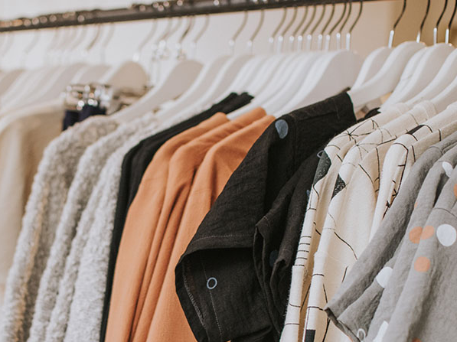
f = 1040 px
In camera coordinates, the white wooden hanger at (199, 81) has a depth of 1.74 m.
